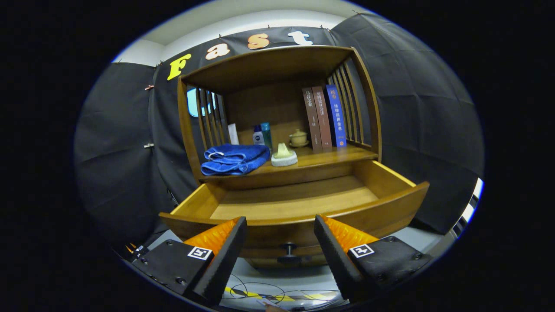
Work out how far the folded blue towel at pixel <235, 158> is from the camera's viewpoint.
A: 151.2 cm
B: 299.1 cm
C: 76.5 cm
D: 38.7 cm
Answer:
D
I need the actual distance from the lidded cup at pixel <298, 138> to the folded blue towel at pixel <235, 158>, not the on-screen one.
A: 19.5 cm
B: 28.7 cm
Answer:
B
Along the viewing direction, how far away is the countertop at pixel <329, 157>?
A: 16.8 cm
B: 38.8 cm
C: 11.0 cm
D: 25.5 cm
Answer:
B
Measure how far the countertop at pixel <329, 157> and the surface at <277, 110> are from each other.
A: 121.7 cm
B: 83.3 cm
C: 57.1 cm
D: 39.1 cm
Answer:
D
